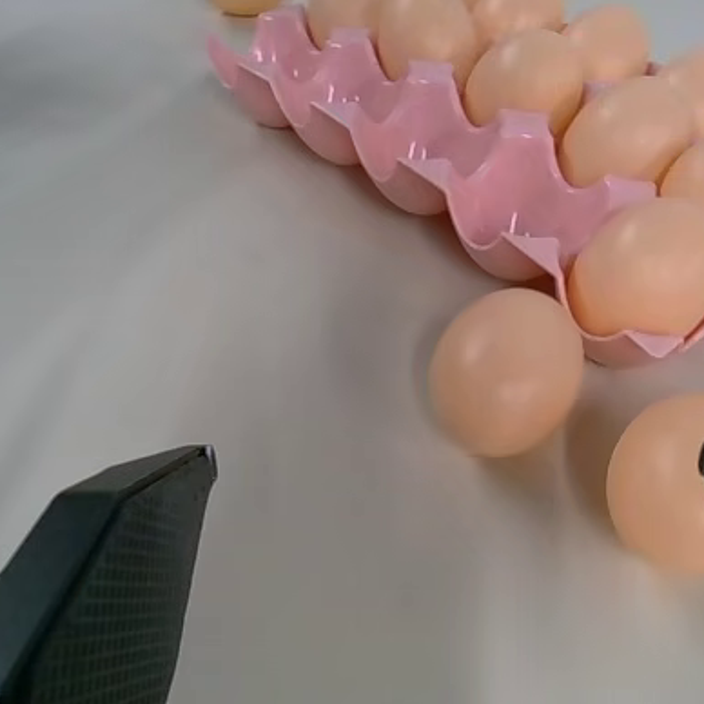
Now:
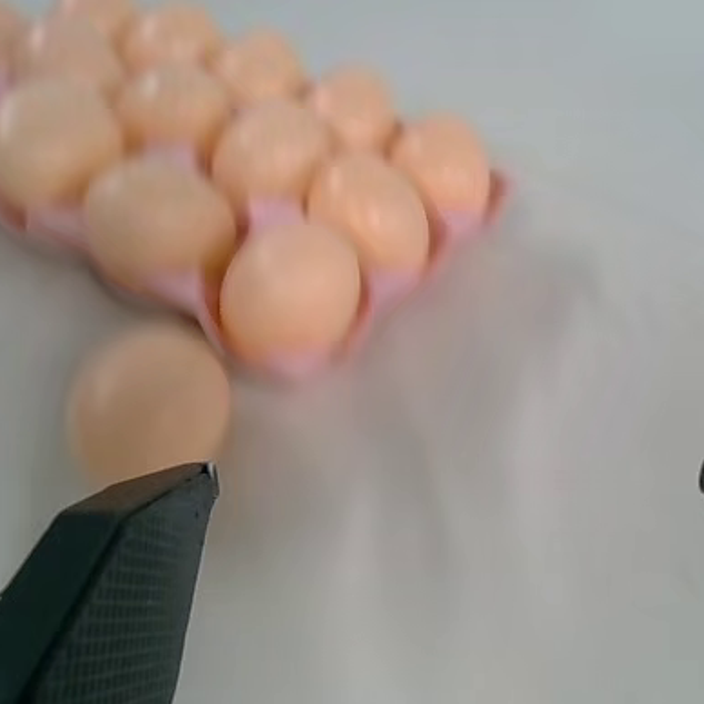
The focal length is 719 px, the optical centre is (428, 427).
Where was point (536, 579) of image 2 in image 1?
out of view
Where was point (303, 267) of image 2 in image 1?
[664, 250]
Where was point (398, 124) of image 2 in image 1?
out of view
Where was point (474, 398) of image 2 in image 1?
out of view
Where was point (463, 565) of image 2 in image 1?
out of view
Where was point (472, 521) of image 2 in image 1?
out of view
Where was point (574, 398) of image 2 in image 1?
out of view
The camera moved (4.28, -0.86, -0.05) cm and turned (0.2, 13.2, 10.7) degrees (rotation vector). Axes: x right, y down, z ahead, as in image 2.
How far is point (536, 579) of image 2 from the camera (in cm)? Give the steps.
Same point in image 1: out of view, so can't triangulate
Depth by eye ~ 18.1 cm
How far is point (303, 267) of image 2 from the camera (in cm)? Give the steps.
Same point in image 1: (664, 250)
Lens distortion: small
With the camera's turn undone = (664, 250) rotated by (-0.2, -13.2, -10.7) degrees = (457, 236)
Shift in x = 457 - 303 = 154 px
Pixels from centre = 457 - 428 = 29 px
Depth = (focal length * move right - pixels from centre * move ahead) / shift = (719 * 4.28 - 29 * (-0.05)) / 154 = (3077.32 - (-1.45)) / 154 = 3078.77 / 154 = 20.0 cm
